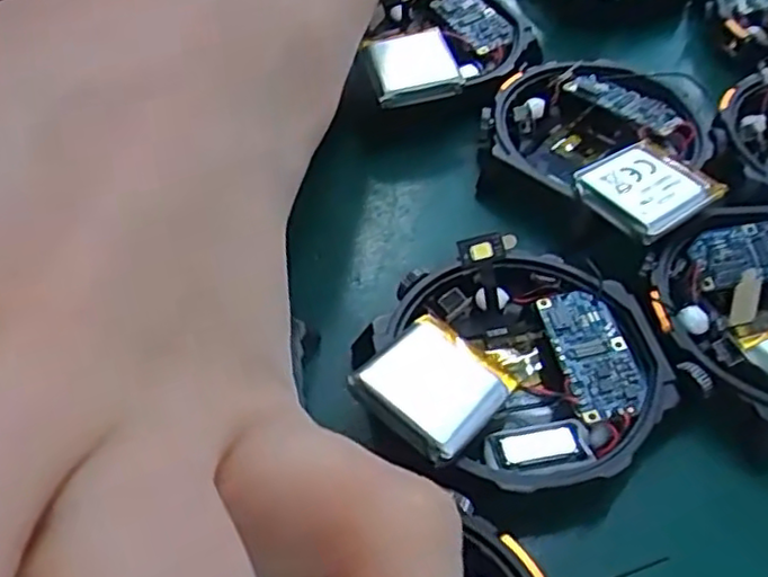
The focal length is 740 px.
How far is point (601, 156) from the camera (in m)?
0.16
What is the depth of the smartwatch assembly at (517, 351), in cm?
12.9
